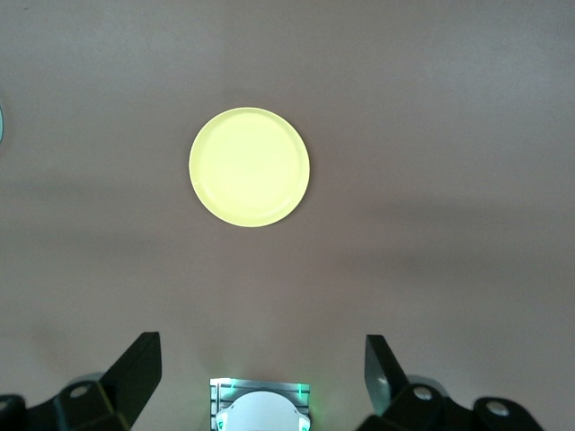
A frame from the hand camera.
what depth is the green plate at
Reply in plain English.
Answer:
Relative to the camera, the green plate sits at a depth of 53.4 cm.
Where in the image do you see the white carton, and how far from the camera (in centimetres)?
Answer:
I don't see the white carton anywhere in the frame.
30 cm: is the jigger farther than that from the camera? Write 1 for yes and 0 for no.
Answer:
I'd need a view that shows the jigger, and this one doesn't.
